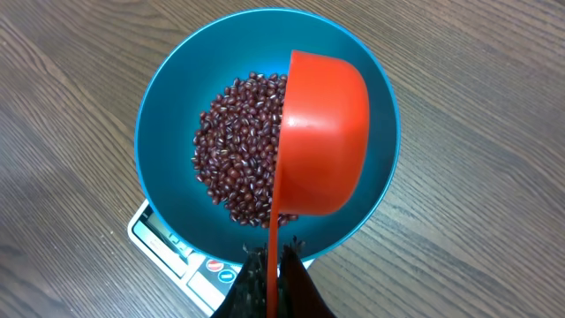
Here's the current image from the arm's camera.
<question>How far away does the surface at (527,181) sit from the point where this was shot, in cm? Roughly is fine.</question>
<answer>25 centimeters or so.</answer>
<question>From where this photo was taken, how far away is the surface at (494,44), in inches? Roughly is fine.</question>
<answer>The camera is 11 inches from the surface at (494,44).</answer>
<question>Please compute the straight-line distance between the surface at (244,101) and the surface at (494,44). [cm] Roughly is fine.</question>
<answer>About 25 centimeters.</answer>
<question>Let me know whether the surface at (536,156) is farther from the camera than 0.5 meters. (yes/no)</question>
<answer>no</answer>
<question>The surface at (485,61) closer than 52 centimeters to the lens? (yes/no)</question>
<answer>yes</answer>
